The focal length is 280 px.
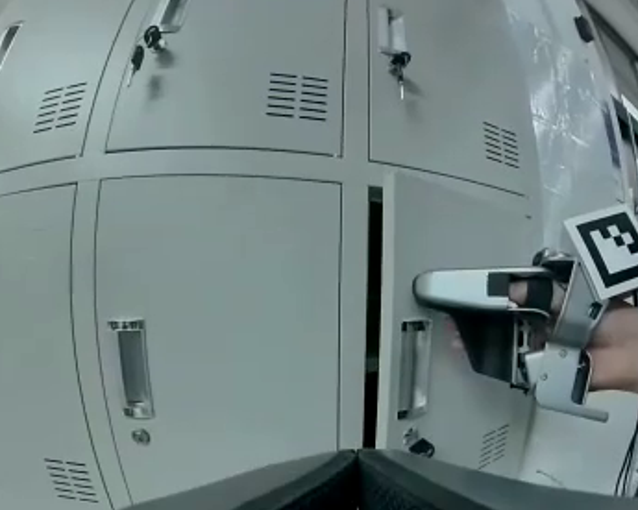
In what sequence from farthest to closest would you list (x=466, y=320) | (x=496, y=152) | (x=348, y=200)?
(x=496, y=152), (x=348, y=200), (x=466, y=320)

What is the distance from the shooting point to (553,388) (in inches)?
5.85

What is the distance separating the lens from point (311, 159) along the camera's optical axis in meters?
0.311

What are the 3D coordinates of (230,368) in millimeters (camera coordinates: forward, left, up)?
(270, 95, -115)

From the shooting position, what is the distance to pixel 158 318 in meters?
0.265

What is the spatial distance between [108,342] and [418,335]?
317 mm

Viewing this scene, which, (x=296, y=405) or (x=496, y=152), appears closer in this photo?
(x=296, y=405)

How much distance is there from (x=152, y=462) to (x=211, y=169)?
33.1cm

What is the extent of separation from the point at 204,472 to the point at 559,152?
843mm

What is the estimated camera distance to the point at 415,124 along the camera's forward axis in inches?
13.39

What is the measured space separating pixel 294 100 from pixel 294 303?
0.231m

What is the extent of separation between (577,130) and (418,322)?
0.704 m

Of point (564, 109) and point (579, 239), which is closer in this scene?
point (579, 239)

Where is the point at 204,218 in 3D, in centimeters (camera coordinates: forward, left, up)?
(28.5, 11.7, 3.9)

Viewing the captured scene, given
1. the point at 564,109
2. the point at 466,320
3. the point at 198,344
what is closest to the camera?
the point at 466,320

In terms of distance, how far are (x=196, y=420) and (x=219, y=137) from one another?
30.4cm

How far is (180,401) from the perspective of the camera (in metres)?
0.256

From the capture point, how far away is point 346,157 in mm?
319

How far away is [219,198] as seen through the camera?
29.0 centimetres

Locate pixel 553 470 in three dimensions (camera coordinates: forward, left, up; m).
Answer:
(0.259, -0.362, -0.315)

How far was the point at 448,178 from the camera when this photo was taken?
0.338 metres

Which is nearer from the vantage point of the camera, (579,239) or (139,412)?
(579,239)

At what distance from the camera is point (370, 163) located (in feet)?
1.058
